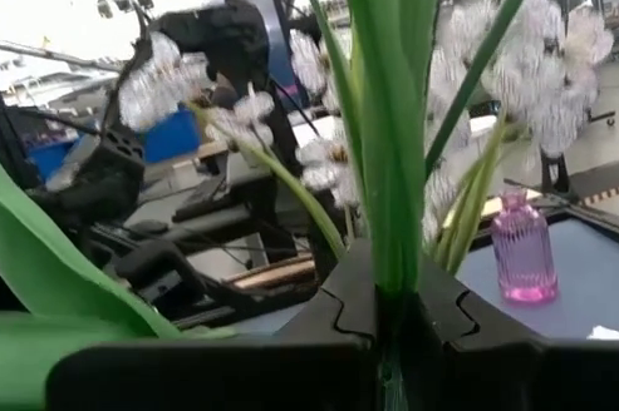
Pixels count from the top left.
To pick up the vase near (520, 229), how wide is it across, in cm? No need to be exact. 6
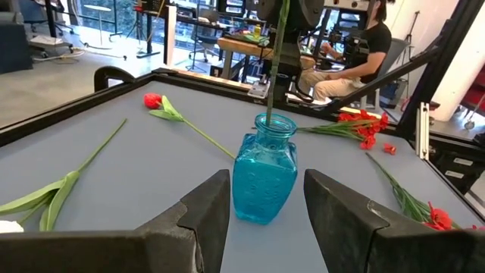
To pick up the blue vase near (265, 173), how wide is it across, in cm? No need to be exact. 6
